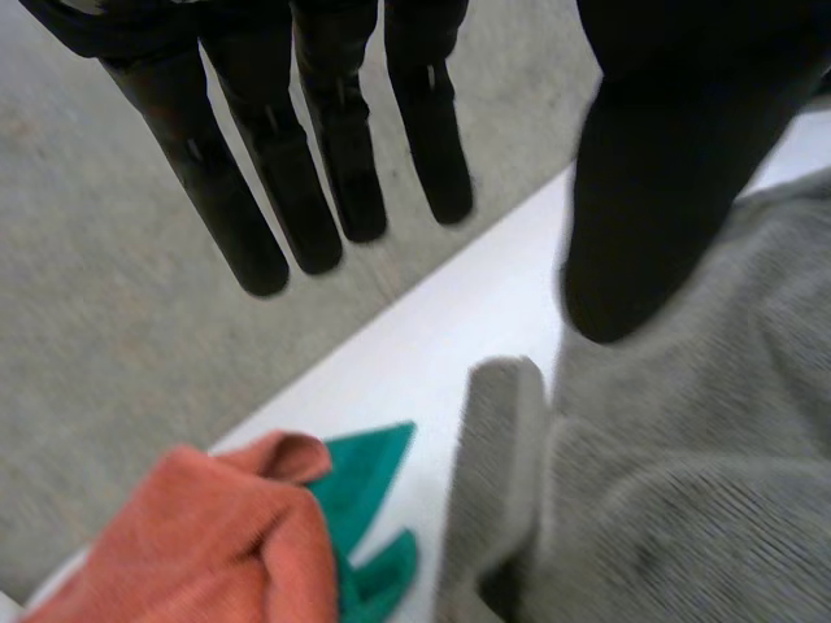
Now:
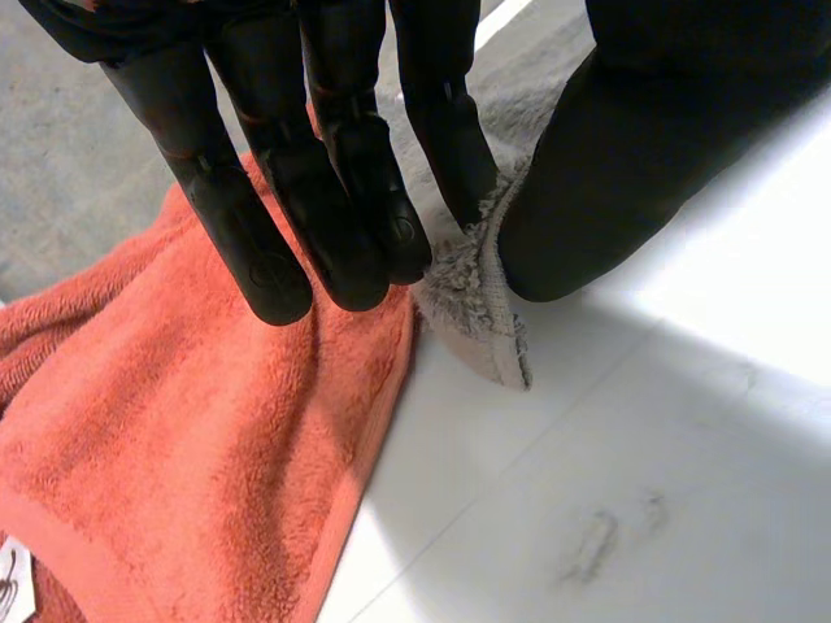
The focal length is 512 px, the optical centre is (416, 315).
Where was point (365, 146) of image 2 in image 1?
moved
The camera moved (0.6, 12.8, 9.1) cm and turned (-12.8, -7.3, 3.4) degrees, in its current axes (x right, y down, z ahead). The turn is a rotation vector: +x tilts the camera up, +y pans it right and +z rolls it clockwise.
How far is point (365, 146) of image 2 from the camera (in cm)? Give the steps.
In image 1: it moved, so can't triangulate
Depth by eye ≈ 13.5 cm
